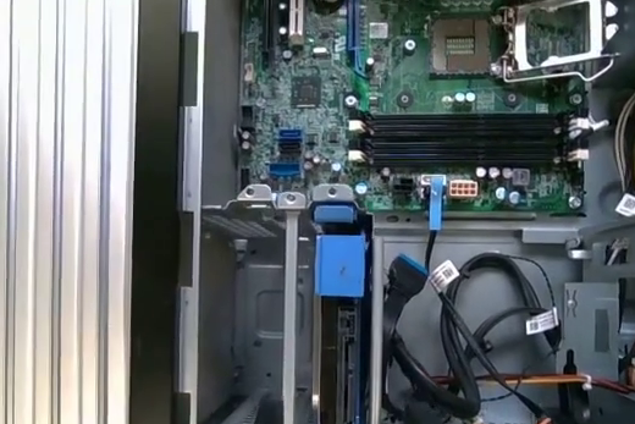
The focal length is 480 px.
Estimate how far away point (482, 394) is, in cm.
34.8
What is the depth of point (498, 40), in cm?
33.8
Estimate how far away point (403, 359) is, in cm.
25.8
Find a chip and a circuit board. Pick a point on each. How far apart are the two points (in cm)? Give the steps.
Chip: pixel (305, 88), depth ≈ 35.1 cm
Circuit board: pixel (423, 51), depth ≈ 34.4 cm
Offset across the image ≈ 8.7 cm
Depth offset = 35.1 - 34.4 = 0.7 cm
Straight-line distance = √(offset across the image² + depth offset²) = √(8.7² + 0.7²) = 8.7 cm
